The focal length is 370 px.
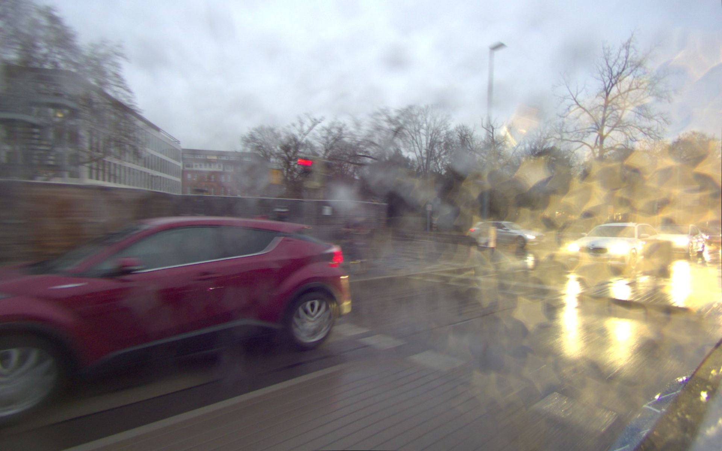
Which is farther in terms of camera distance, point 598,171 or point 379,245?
point 598,171

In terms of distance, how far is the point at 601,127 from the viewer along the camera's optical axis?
45855 millimetres

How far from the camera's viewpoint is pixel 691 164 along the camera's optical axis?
1682 inches

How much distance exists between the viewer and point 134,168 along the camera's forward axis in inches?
2612

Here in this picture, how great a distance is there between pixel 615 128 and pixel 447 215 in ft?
75.0

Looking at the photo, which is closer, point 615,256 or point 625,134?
point 615,256

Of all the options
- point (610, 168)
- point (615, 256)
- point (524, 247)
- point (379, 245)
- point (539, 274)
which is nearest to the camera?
point (539, 274)

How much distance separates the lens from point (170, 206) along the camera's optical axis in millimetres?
14743

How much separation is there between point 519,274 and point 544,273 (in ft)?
2.75

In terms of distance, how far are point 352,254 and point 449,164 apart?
39551mm

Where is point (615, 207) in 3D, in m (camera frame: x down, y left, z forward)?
(-1.27, -24.85, 35.82)

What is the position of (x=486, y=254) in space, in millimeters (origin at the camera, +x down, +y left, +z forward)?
(1365, -5536, 15923)

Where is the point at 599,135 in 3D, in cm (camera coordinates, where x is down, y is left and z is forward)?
(-936, -2770, 4256)

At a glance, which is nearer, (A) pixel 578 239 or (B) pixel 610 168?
(A) pixel 578 239

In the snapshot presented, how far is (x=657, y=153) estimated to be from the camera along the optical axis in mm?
34986

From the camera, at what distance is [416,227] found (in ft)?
136

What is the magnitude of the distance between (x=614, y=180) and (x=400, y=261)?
4449 centimetres

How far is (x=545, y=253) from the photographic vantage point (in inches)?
836

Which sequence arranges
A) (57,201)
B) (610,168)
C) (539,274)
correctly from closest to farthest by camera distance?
(57,201), (539,274), (610,168)

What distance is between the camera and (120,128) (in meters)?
38.4

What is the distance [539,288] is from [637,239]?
663 cm

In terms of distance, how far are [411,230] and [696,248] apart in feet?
87.0

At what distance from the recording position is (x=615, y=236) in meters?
12.6
